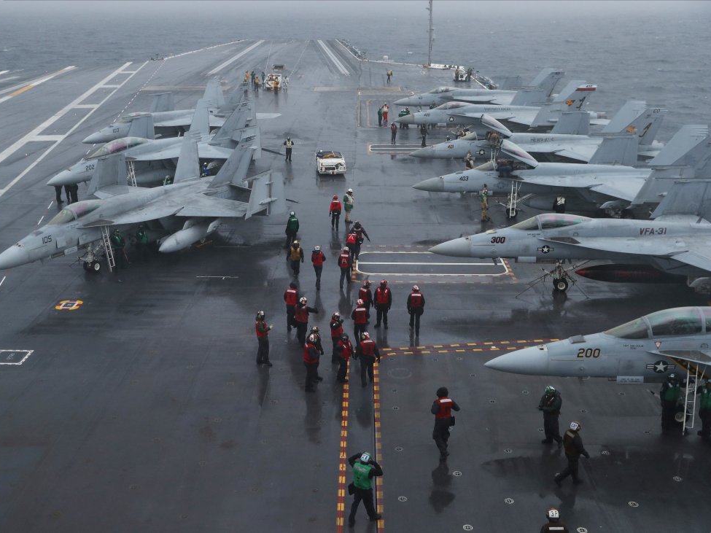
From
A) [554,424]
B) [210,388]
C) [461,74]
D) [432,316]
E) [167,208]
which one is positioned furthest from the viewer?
[461,74]

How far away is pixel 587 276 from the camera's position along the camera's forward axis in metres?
23.0

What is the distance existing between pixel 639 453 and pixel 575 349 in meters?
2.55

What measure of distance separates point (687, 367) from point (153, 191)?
2017 cm

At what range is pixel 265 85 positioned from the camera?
2596 inches

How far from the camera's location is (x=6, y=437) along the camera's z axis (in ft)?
49.6

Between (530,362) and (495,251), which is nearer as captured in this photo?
(530,362)

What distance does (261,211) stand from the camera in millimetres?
27149

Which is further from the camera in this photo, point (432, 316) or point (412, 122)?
point (412, 122)

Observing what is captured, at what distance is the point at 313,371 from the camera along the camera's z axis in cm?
1679

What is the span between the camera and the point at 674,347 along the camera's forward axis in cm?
1497

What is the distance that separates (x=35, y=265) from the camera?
25.3 meters

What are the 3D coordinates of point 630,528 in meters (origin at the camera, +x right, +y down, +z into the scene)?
(5.06, 4.83, 12.34)

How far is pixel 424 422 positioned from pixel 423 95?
4165cm

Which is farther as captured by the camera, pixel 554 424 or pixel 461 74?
pixel 461 74

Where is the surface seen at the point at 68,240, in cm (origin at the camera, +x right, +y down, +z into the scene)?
(-1000, -91, 2322)

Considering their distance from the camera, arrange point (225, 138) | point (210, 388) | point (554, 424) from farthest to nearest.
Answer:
point (225, 138) > point (210, 388) > point (554, 424)

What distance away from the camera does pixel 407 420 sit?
51.6ft

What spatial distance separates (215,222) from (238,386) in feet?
35.0

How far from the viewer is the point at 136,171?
3443 centimetres

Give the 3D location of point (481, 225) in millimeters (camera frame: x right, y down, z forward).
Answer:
(5606, -1815, 29769)

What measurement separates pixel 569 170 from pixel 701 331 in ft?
54.5

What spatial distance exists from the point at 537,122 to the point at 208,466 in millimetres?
35197
